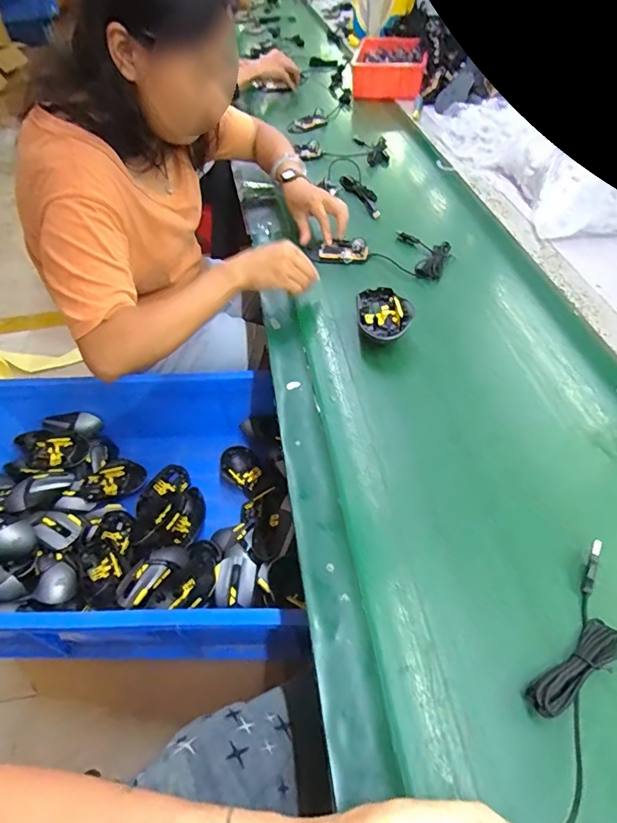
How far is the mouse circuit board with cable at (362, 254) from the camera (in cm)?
79.5
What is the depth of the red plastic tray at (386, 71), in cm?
135.3
